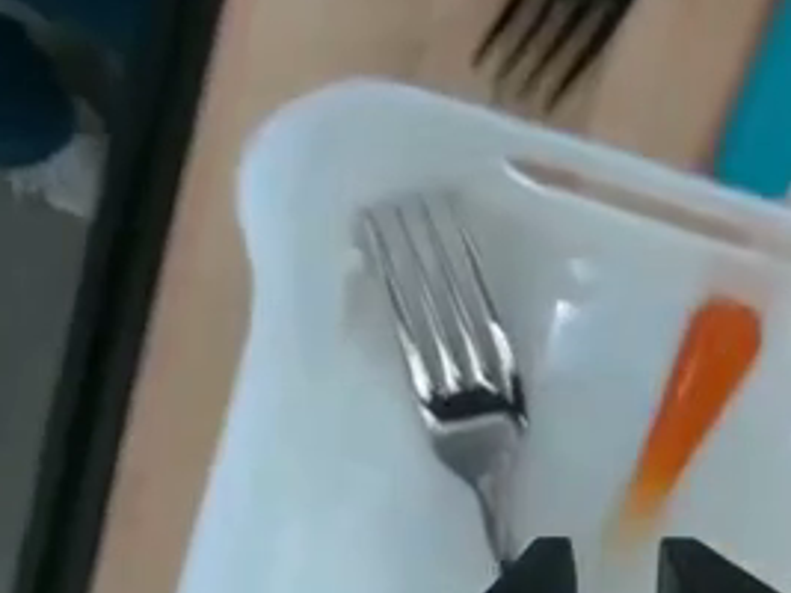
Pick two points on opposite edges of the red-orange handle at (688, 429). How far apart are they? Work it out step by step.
Real size ~ 5.4 cm
Edge pixels: (659, 510), (738, 299)
Size in the image = sqrt((738 - 659)**2 + (510 - 299)**2) = 225 px
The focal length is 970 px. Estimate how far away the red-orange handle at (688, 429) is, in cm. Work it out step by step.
Depth = focal length * real size / size in the image = 970 * 5.4 / 225 = 23.3 cm
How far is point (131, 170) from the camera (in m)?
0.244
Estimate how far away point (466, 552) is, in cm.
23.6
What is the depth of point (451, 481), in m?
0.236
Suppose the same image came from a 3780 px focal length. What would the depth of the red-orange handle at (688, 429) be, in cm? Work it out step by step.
Depth = focal length * real size / size in the image = 3780 * 5.4 / 225 = 90.7 cm
